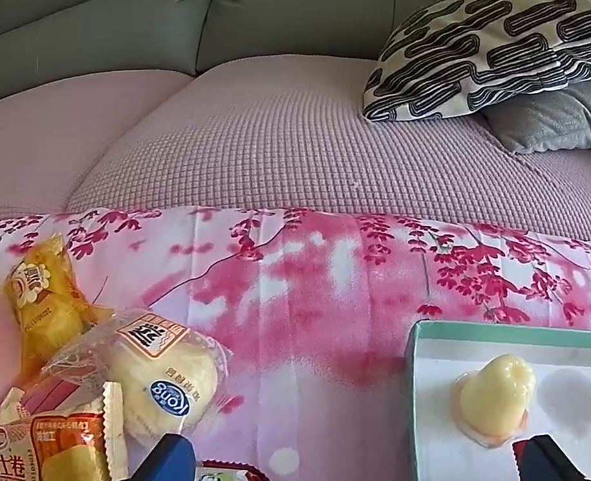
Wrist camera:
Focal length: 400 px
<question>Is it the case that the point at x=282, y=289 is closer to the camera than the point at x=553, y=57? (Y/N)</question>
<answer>Y</answer>
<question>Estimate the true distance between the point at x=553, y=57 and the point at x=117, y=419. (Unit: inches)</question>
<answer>approx 18.7 inches</answer>
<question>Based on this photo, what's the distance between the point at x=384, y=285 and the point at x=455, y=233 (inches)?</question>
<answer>Best guess: 3.5 inches.</answer>
